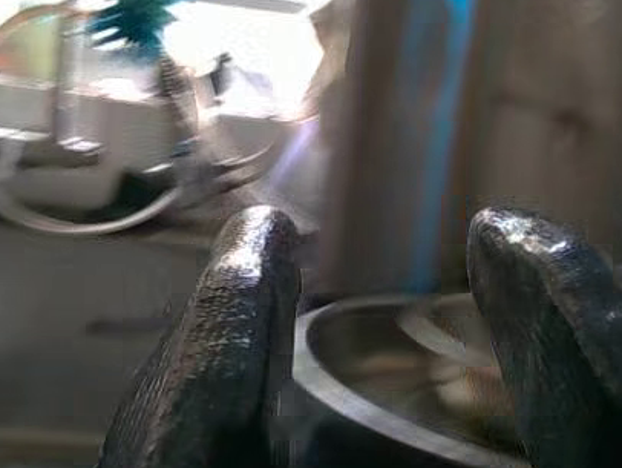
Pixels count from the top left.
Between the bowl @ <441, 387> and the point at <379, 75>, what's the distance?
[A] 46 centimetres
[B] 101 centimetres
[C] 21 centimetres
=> [C]
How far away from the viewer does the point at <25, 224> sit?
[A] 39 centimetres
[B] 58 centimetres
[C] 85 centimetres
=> [B]
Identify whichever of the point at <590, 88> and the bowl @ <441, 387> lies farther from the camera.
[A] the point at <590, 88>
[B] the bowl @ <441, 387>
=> [A]
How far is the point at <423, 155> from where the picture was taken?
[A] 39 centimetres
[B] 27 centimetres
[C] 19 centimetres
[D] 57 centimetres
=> [A]
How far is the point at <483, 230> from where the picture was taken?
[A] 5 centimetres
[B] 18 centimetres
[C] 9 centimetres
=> [C]
